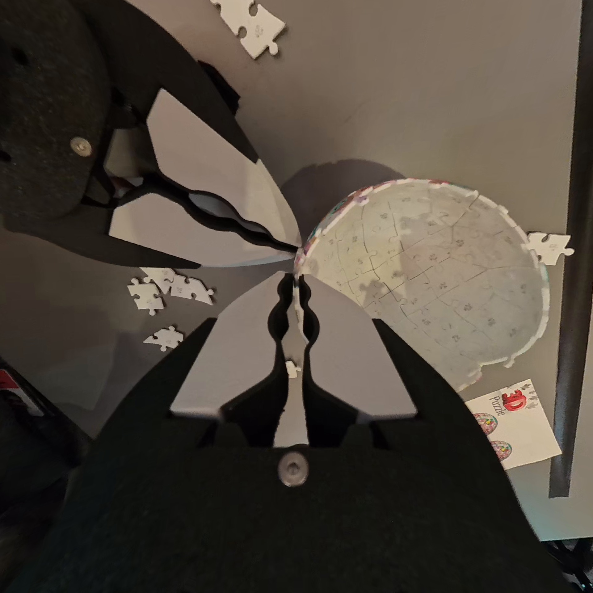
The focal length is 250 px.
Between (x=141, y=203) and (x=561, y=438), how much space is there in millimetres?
479

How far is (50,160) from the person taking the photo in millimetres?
86

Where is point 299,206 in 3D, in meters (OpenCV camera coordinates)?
(0.002, -0.072, 0.200)

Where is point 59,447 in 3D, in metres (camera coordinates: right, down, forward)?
(-0.314, 0.200, 0.330)

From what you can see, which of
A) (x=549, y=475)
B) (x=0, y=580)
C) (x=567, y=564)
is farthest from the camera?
(x=567, y=564)

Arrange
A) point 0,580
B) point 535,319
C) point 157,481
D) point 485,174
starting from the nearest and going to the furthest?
point 157,481 < point 535,319 < point 485,174 < point 0,580

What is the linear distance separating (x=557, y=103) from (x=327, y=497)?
25.9 cm

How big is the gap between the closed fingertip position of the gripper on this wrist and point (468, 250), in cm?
12.1

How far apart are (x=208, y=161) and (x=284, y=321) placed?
0.074 metres

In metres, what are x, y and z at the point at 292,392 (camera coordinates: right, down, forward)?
(-0.005, 0.113, 0.292)

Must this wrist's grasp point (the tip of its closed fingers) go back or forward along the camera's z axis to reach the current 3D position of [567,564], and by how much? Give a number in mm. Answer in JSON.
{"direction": "forward", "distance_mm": 1288}

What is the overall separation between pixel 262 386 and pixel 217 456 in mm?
21

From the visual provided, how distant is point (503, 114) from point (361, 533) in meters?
0.240

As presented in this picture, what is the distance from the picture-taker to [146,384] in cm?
6.9

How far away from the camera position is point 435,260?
191 millimetres

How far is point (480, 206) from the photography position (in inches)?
5.30

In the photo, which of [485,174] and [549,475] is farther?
[549,475]

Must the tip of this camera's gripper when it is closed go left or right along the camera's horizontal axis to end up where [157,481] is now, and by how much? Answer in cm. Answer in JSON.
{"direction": "left", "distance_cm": 2.6}

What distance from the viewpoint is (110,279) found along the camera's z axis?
238mm

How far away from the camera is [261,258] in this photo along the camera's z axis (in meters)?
0.141

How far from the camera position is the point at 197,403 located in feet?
0.212

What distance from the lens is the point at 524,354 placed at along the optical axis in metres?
0.250

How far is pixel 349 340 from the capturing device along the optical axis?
8.5 centimetres

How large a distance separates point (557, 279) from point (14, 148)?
1.130ft

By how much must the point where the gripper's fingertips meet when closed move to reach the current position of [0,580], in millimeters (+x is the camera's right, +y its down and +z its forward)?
(-299, 297, 109)

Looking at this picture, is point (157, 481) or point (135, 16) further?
point (135, 16)
